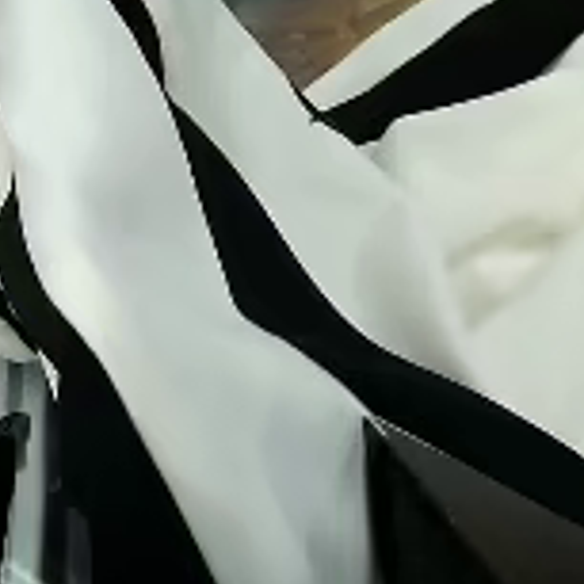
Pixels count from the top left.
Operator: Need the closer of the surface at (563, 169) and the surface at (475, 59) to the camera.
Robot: the surface at (563, 169)
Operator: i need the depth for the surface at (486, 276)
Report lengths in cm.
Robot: approximately 34.2 centimetres
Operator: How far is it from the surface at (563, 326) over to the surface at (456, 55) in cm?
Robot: approximately 23.0 centimetres
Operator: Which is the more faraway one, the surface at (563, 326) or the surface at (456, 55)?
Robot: the surface at (456, 55)
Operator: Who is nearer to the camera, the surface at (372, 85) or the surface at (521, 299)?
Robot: the surface at (521, 299)
